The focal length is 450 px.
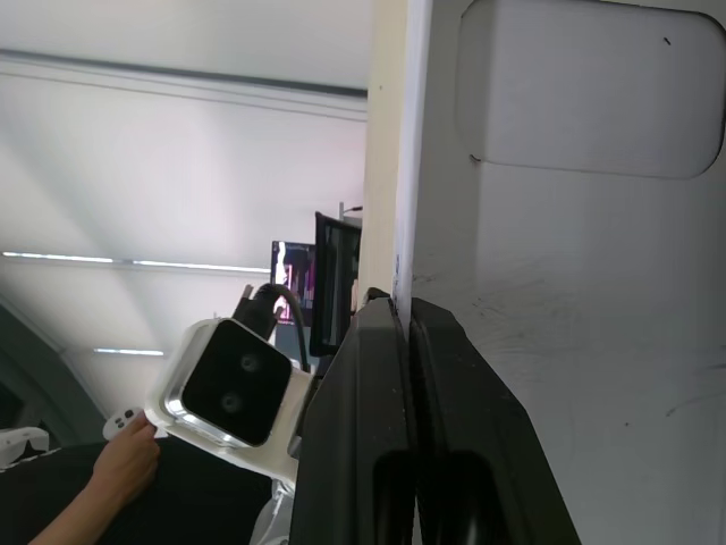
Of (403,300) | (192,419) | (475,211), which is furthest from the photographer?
(192,419)

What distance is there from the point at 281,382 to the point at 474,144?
12.9 cm

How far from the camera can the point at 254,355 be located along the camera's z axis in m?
0.191

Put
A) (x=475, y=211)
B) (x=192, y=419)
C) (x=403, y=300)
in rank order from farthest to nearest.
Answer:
(x=192, y=419)
(x=475, y=211)
(x=403, y=300)

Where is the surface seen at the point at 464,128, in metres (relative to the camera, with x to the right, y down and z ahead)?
(0.029, -0.038, 0.119)

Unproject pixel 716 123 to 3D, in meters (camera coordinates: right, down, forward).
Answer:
(0.107, -0.044, 0.131)

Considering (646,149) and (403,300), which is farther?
(646,149)

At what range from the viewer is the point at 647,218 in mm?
130

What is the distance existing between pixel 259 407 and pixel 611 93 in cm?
16.8

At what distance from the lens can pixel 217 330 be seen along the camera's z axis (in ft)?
0.615

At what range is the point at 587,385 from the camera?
124 millimetres

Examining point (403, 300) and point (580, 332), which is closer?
point (403, 300)

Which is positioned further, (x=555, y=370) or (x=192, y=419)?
(x=192, y=419)

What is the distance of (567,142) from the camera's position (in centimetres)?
12.3

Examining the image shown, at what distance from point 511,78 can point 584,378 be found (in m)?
0.085

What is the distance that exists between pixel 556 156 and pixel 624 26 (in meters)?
0.043

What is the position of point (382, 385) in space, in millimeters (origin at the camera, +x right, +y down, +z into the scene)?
(4, 17, 67)

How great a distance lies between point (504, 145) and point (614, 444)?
9.0 cm

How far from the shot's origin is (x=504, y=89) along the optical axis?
120mm

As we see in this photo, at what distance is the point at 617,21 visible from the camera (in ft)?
0.409

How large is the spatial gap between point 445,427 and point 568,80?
0.357ft

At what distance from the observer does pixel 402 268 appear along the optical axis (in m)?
0.088

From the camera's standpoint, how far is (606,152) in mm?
127
